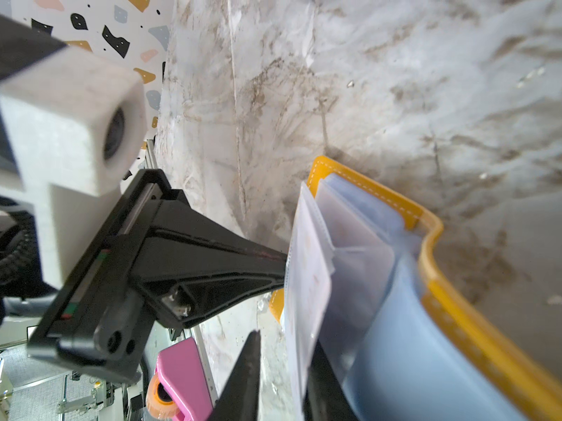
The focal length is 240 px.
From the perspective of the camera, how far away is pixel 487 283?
0.242ft

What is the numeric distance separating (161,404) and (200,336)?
2.64 inches

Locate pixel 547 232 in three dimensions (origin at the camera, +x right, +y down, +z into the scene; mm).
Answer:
(72, 6, 64)

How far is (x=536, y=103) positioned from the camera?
66 mm

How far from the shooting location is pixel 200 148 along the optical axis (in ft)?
0.908

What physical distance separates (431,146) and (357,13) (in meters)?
0.071

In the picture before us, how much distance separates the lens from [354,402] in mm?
72

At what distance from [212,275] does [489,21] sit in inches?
5.45

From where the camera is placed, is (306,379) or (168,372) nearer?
(306,379)

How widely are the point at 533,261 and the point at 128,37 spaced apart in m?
0.584

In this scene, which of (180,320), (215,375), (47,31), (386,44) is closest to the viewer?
(386,44)

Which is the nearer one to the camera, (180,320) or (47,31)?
(180,320)

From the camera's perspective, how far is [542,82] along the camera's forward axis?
0.214 feet

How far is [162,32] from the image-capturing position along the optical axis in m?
0.439

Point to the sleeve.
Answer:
(304, 251)

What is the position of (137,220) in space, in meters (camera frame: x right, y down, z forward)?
(-0.076, 0.005, 0.125)

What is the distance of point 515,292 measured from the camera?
69 mm

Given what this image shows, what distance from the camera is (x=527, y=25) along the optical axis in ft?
0.221
